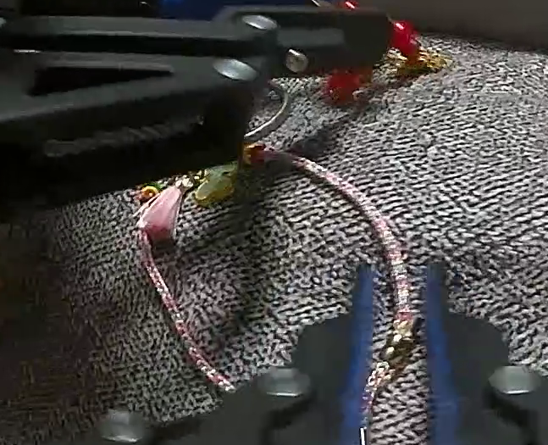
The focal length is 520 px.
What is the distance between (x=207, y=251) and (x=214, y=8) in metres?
0.072

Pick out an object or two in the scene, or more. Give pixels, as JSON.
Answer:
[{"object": "pink cord bracelet", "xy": [375, 219]}]

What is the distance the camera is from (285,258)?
12.9 centimetres

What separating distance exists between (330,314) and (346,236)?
21 mm

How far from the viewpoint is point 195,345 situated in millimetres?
120

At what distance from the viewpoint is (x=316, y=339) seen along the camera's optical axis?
9.9cm

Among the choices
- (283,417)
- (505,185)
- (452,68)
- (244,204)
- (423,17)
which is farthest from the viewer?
(423,17)

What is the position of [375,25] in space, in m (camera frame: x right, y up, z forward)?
(0.027, 0.055, 0.138)

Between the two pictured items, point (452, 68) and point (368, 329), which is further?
point (452, 68)

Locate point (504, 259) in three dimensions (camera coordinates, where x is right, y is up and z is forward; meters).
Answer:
(0.052, -0.009, 0.112)

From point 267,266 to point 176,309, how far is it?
25 mm

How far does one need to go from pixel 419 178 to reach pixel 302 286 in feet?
0.141

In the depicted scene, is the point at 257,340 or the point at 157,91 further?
the point at 257,340

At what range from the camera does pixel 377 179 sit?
0.453 ft

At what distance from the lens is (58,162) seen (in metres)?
0.076

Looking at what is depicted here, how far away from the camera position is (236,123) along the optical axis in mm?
91

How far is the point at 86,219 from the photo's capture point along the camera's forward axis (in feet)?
0.531

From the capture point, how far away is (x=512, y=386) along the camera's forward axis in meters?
0.075
